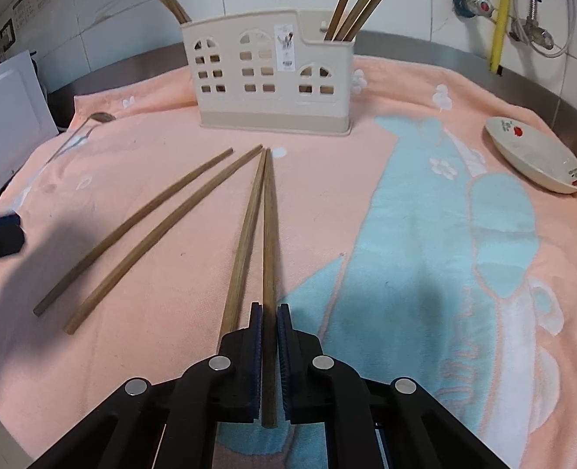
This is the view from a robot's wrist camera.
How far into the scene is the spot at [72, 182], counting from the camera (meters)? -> 0.258
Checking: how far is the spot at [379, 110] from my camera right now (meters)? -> 0.345
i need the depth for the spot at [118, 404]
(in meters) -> 0.051
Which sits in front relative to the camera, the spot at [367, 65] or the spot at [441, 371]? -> spot at [441, 371]
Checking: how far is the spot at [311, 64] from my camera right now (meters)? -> 0.230
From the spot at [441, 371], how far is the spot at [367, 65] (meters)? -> 0.397
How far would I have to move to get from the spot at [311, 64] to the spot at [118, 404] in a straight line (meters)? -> 0.290
